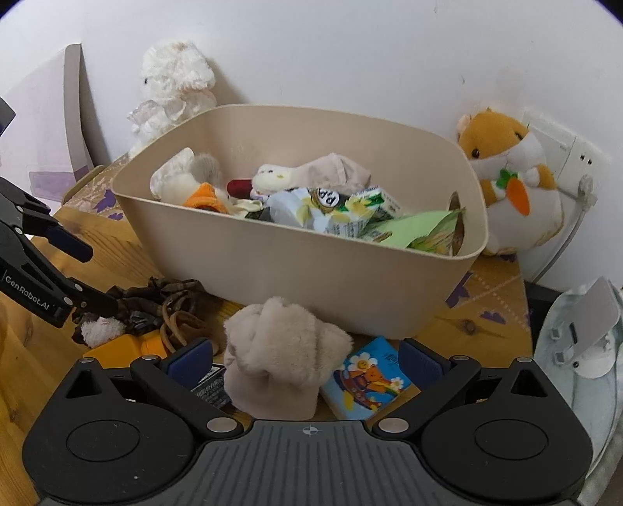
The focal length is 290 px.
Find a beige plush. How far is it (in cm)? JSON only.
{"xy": [280, 350], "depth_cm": 13.8}
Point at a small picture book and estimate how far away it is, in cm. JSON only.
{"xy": [366, 378], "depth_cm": 19.6}
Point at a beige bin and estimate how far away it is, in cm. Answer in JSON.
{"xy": [312, 273], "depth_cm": 17.6}
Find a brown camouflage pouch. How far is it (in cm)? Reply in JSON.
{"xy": [156, 300], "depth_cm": 21.6}
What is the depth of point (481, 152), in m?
0.246
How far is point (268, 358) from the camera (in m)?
0.137
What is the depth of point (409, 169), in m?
0.293
